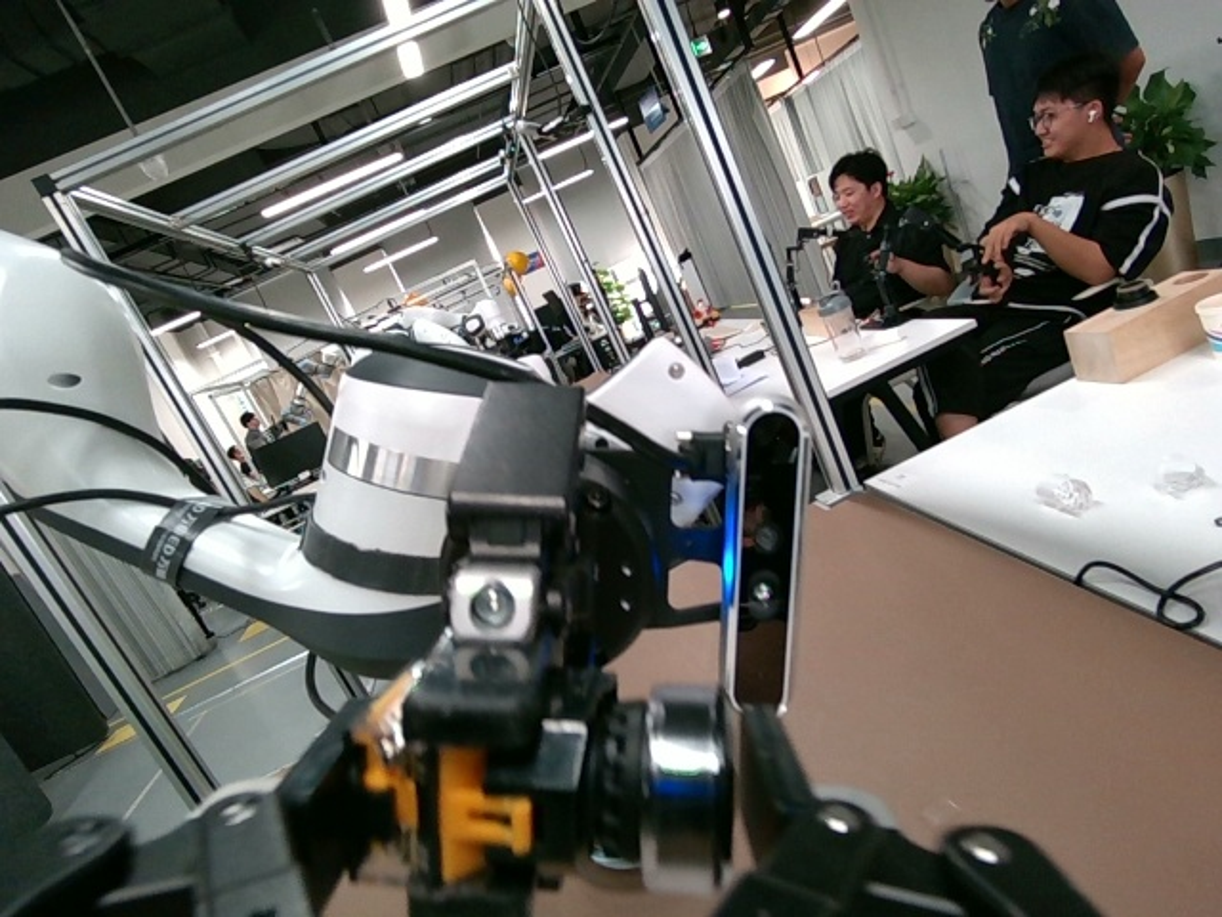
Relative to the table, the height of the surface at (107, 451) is 51.1 cm.
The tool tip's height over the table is 40.1 cm.
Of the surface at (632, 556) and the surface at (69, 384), the surface at (69, 384) is higher.
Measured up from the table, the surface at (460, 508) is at 45.8 cm.
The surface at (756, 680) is 36.5 cm above the table.
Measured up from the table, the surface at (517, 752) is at 42.1 cm.
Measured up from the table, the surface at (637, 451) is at 43.4 cm.
